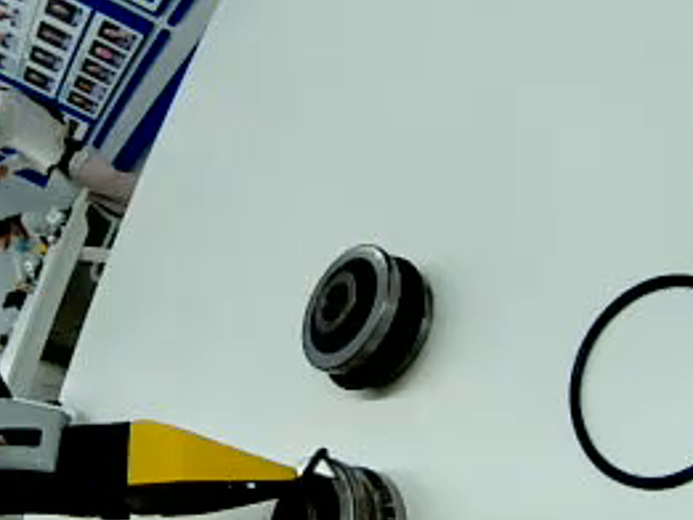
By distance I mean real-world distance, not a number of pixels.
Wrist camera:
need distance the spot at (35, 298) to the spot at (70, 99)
195.4 cm.

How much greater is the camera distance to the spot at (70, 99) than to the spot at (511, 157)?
301.0 cm.

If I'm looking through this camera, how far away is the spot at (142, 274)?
50.4 cm.

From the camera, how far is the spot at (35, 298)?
176.2 cm.

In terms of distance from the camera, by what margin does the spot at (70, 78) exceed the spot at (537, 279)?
287.4 cm.

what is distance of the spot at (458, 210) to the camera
17.7 cm.

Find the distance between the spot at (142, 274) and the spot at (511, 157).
41.8 cm.

